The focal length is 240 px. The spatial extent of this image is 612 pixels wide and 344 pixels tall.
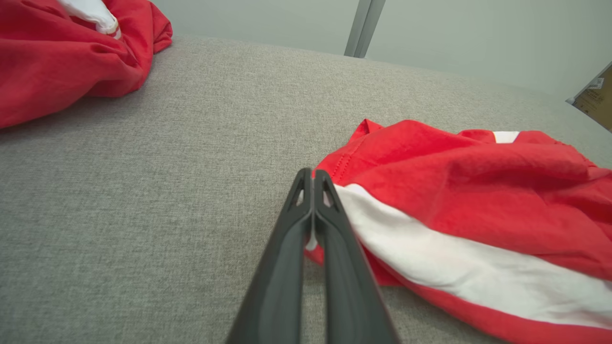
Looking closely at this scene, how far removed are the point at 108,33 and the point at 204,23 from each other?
402 mm

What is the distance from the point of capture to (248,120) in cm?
19.2

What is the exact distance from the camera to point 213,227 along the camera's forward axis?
0.435 feet

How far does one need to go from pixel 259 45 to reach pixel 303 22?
323 mm

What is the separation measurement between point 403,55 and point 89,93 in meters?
0.691

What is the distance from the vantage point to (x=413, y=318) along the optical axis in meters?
0.124

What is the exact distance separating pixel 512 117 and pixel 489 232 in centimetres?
25.3

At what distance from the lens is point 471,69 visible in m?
0.690

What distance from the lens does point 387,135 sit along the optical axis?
0.552 ft

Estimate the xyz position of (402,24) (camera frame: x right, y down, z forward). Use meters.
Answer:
(0.248, -0.357, 0.578)

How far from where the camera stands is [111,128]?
0.162 m

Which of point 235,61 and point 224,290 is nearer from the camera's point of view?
point 224,290

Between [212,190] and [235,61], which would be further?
[235,61]

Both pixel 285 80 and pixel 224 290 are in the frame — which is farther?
pixel 285 80

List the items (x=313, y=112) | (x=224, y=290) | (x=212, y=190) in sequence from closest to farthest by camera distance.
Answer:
(x=224, y=290) → (x=212, y=190) → (x=313, y=112)

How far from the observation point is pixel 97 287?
10.5 centimetres

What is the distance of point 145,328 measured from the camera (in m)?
0.100

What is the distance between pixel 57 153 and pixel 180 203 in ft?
0.294

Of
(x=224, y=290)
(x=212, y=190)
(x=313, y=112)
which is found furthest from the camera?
(x=313, y=112)

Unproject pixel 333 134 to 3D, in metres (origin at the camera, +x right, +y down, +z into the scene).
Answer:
(0.024, -0.026, 0.200)

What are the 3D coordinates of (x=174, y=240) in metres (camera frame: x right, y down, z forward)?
(-0.071, 0.041, 0.125)

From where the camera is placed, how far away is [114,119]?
0.167 metres
